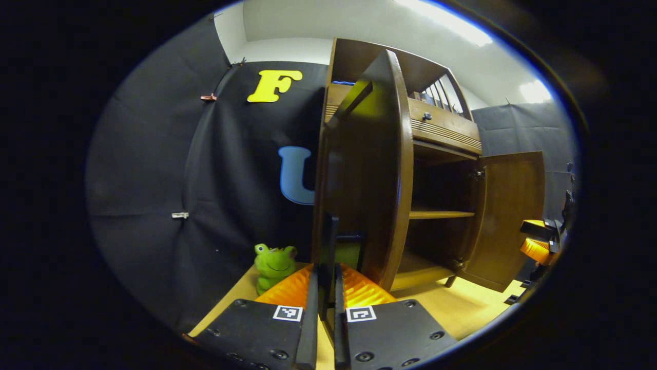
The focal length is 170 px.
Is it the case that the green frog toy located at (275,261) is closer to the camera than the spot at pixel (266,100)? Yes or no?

Yes.

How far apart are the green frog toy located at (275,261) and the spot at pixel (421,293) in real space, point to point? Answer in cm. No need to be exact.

Approx. 57 centimetres.

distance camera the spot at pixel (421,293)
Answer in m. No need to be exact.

Approx. 0.43 metres.

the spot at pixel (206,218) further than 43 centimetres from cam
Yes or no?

Yes.

